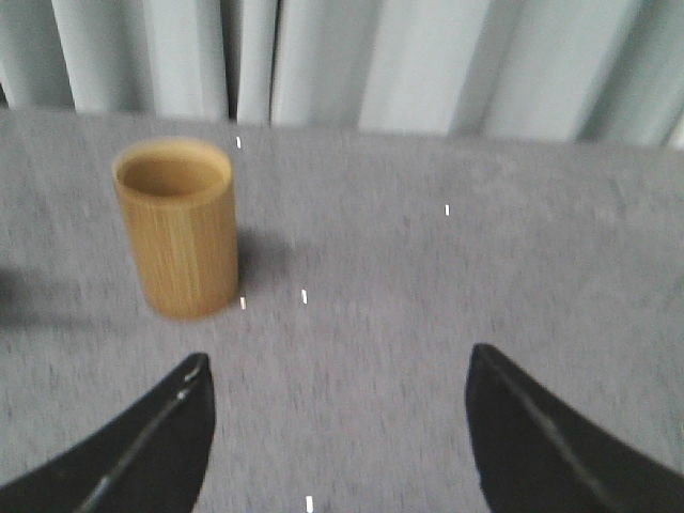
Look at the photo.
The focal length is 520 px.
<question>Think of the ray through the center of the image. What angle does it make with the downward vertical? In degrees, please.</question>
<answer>46</answer>
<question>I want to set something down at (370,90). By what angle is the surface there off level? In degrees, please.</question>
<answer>89</answer>
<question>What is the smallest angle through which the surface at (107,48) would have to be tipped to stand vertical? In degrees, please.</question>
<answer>3</answer>
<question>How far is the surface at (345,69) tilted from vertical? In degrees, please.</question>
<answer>2</answer>
